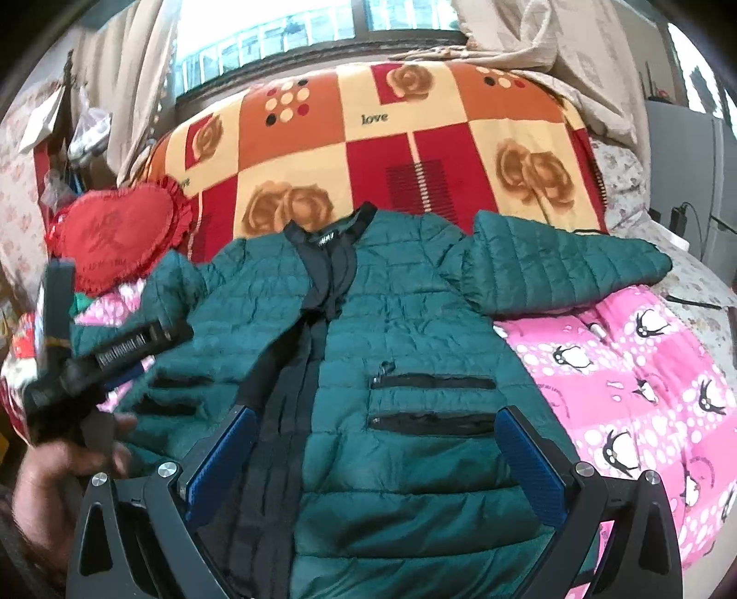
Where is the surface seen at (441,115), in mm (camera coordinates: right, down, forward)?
(146, -436, 455)

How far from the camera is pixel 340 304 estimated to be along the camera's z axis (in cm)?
37.9

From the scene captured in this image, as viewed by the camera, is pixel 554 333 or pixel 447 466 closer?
pixel 447 466

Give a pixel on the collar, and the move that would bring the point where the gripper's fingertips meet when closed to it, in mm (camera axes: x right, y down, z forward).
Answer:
(327, 243), offset (-74, -174, 327)

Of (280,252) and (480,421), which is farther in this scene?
(280,252)

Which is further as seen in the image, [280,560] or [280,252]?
[280,252]

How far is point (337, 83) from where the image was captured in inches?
18.41

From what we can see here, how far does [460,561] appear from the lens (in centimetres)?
11.4

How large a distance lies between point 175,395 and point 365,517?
226 millimetres

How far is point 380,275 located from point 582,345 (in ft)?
0.996

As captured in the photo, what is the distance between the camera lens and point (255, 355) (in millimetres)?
283

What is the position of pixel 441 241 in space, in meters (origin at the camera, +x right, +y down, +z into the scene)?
(0.111, -0.135, 0.426)

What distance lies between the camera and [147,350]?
14.6cm

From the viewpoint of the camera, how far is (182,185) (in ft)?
1.846

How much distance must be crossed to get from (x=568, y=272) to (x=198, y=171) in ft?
2.705

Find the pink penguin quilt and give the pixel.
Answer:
(645, 392)

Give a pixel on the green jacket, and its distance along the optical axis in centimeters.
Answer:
(414, 332), 31.8 centimeters

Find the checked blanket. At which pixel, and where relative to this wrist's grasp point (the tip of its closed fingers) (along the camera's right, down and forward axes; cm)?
(382, 138), offset (2.1, -41.5, 35.2)

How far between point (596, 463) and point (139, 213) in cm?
93.4

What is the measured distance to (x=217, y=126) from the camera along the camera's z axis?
1.673ft

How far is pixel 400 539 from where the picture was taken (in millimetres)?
129
